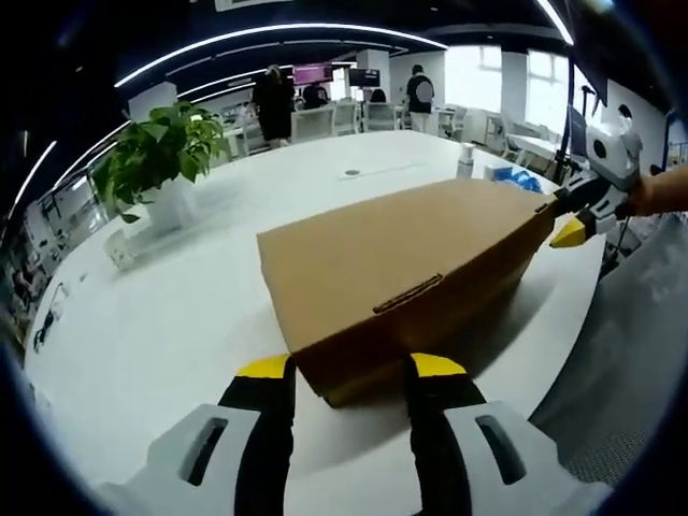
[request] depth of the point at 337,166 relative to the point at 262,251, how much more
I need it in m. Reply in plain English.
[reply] My estimate is 0.472 m.
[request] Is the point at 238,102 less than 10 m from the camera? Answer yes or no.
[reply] yes
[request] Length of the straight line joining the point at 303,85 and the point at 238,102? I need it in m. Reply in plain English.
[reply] 3.610 m or so.
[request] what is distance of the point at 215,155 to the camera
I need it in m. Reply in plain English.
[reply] It's roughly 0.468 m from the lens.
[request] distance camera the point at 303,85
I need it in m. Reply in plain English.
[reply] It's about 2.619 m away.
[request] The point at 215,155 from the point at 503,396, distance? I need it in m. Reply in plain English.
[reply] About 0.708 m apart.
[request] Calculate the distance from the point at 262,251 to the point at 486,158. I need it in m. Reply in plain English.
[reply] Looks like 0.905 m.
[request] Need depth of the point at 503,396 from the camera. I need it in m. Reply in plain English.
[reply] Around 0.147 m.
